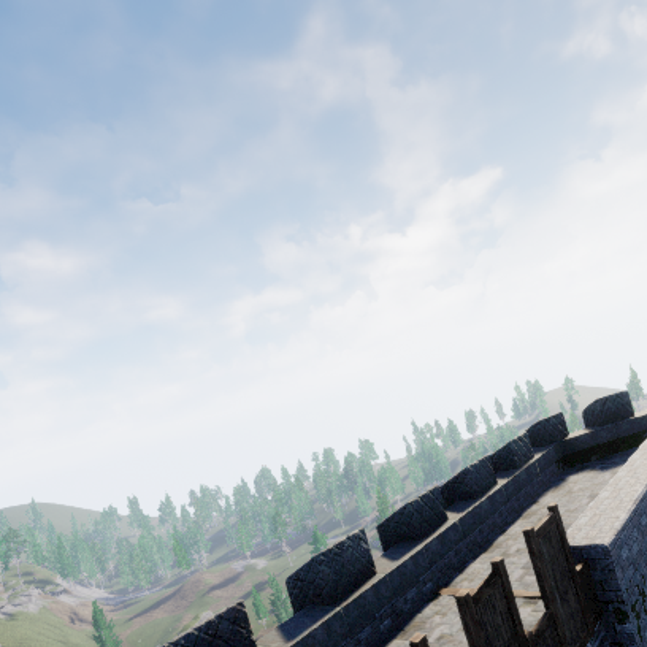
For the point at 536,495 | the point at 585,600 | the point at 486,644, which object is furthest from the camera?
the point at 536,495

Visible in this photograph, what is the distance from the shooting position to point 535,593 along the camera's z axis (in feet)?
28.3

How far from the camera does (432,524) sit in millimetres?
11306

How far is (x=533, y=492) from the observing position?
48.3ft

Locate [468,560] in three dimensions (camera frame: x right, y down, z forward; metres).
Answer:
(3.55, 5.83, 11.35)

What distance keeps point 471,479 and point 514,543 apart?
199cm

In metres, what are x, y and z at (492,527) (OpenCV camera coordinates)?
(4.54, 5.51, 12.51)

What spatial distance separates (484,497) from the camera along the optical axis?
1284 cm

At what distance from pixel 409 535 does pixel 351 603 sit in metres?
2.84

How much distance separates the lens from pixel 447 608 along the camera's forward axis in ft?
30.5

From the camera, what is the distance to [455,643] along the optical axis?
7916 mm

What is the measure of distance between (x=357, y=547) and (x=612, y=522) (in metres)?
4.87

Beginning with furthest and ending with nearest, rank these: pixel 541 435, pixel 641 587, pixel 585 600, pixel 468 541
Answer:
pixel 541 435 → pixel 468 541 → pixel 641 587 → pixel 585 600

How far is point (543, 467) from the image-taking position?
15679mm

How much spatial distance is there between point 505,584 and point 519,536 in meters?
6.89

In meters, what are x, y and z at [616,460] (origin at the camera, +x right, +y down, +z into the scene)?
(10.26, 4.84, 16.15)

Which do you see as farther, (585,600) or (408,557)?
(408,557)

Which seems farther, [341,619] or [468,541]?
[468,541]

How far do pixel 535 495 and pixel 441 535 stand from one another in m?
5.51

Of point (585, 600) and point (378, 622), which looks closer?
point (585, 600)

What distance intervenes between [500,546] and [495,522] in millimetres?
1077

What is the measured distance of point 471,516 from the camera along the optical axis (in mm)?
12001

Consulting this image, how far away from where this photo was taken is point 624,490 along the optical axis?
993cm
